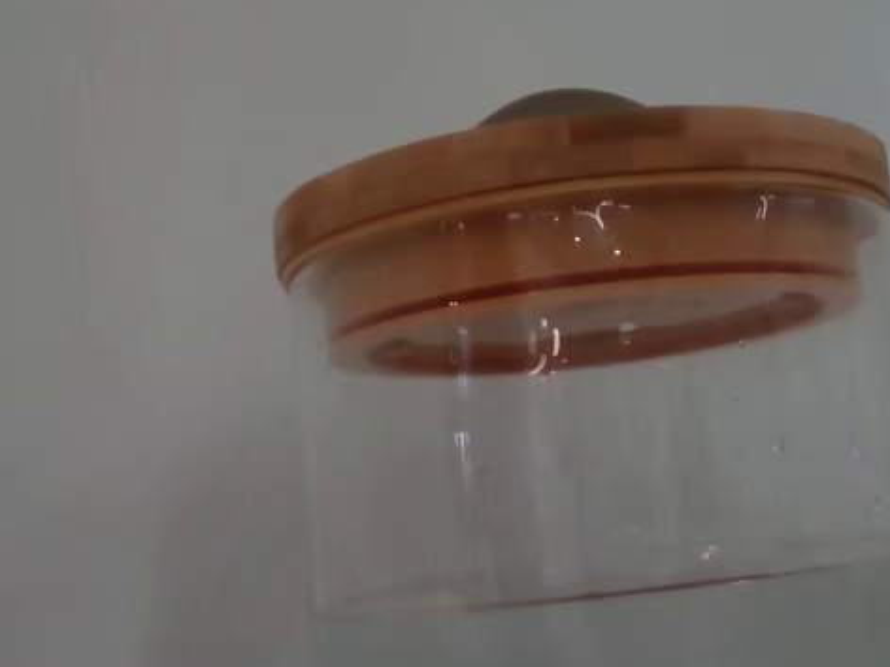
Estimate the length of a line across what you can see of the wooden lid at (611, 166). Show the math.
Real size ≈ 13.0 cm
Edge pixels: (277, 211), (870, 133)
Apparent size = √((870 − 277)² + (211 − 133)²) = 598 px
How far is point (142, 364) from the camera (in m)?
0.35
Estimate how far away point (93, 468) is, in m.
0.34
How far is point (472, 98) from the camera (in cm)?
40.9
